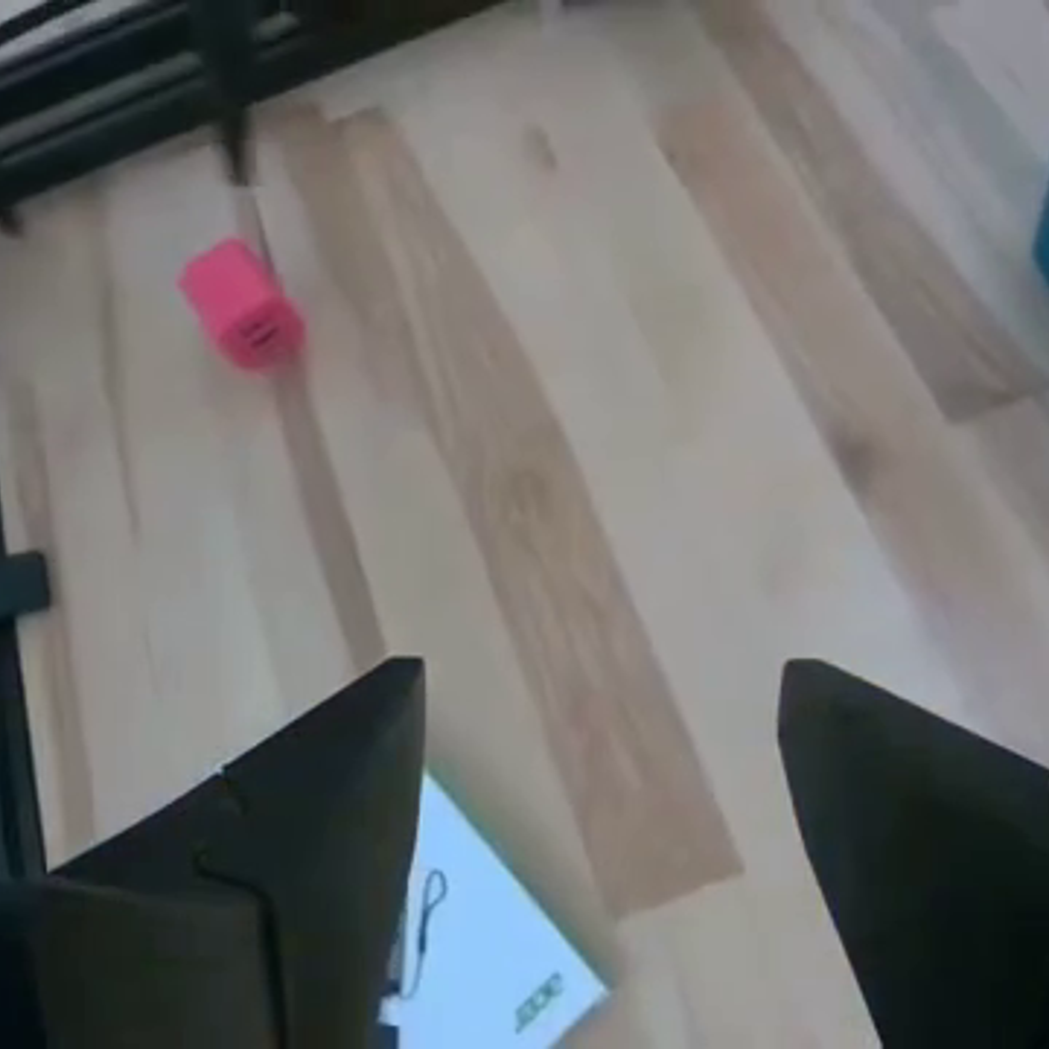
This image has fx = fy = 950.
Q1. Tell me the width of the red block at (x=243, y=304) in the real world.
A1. 1.3 inches

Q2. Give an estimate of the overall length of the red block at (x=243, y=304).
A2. 2.2 inches

